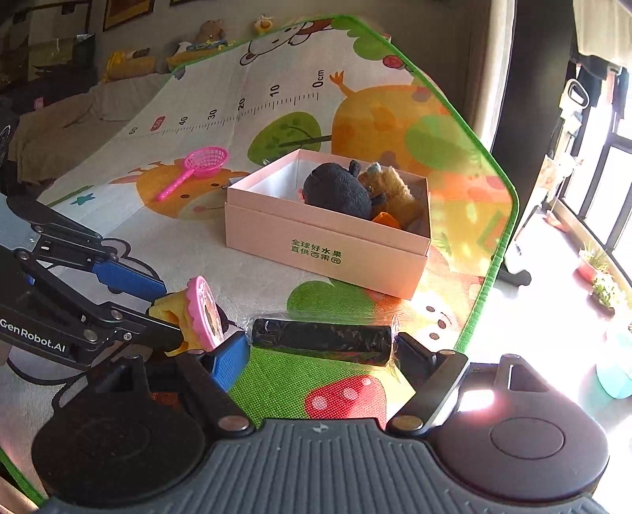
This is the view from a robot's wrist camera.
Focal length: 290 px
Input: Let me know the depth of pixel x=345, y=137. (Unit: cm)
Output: 49.2 cm.
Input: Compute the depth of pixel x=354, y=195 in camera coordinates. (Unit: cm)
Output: 31.4 cm.
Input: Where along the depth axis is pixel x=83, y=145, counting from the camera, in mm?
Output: 1002 mm.
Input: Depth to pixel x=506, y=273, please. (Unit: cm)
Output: 131.0 cm.
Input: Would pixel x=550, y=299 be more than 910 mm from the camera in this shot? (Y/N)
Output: Y.
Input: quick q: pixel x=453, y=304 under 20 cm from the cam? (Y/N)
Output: N.
